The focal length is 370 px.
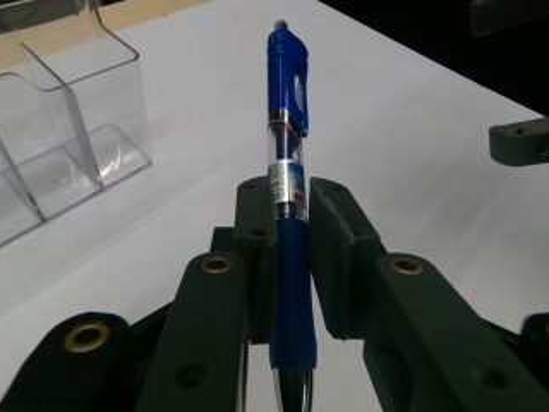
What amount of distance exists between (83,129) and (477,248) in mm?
272

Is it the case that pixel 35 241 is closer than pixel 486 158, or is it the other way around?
pixel 35 241

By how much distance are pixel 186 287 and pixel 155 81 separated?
31.2 cm

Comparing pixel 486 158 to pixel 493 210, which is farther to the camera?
pixel 486 158

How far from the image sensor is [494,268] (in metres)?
0.261

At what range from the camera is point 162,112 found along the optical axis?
12.23 inches

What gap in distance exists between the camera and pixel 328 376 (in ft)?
0.656

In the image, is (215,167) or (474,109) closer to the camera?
(215,167)

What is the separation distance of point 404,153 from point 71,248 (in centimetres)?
26.6

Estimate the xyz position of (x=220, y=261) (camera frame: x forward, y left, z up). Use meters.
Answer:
(0.074, 0.011, -0.011)

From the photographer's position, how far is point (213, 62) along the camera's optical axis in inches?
14.47

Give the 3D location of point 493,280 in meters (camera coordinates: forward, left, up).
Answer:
(0.255, -0.148, -0.051)

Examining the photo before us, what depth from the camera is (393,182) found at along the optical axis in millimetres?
300

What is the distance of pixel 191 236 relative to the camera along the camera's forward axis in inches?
9.51

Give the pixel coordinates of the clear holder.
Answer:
(11,129)

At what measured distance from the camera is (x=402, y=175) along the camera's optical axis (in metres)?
0.306

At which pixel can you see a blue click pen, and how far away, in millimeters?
(289, 184), 102 millimeters

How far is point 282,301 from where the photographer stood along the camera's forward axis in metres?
0.089

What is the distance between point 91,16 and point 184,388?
0.796 ft
